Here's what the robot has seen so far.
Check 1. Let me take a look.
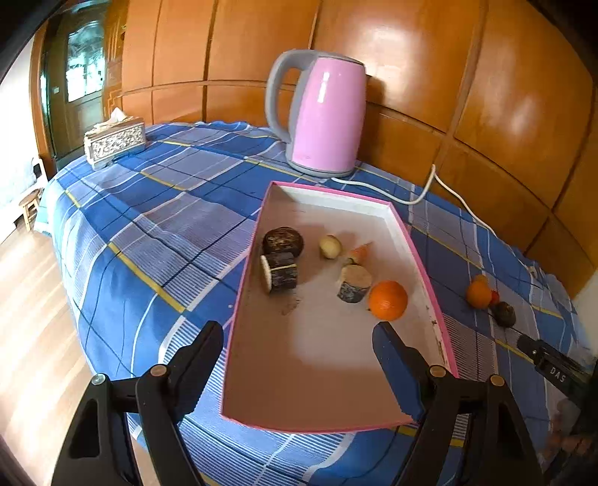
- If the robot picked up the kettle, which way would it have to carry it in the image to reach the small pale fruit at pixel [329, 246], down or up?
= down
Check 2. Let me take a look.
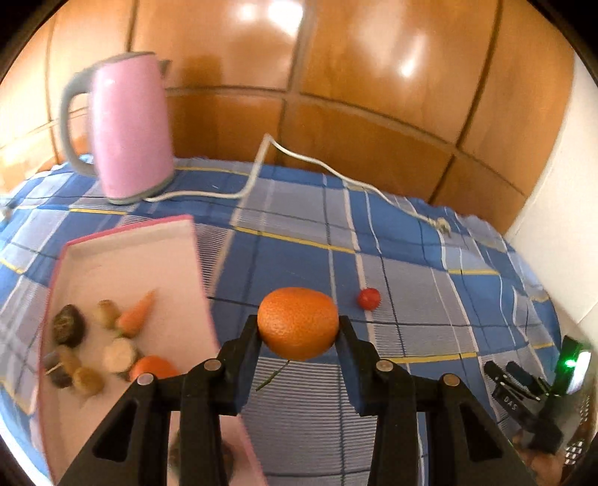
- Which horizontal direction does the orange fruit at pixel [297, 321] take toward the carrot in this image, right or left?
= left
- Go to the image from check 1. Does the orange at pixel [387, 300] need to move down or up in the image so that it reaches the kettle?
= up
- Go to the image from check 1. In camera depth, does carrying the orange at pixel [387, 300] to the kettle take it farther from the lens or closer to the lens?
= farther
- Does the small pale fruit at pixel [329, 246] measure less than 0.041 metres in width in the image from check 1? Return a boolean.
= True
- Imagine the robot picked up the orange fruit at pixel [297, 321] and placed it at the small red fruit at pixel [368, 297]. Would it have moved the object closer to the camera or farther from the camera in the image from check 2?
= farther
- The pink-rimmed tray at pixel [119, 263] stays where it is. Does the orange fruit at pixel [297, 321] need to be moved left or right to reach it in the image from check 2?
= left
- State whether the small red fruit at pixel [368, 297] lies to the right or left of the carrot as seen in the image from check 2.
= right
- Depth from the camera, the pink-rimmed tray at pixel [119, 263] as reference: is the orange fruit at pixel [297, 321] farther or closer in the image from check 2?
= closer
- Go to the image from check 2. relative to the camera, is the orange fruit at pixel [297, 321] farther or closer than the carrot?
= closer
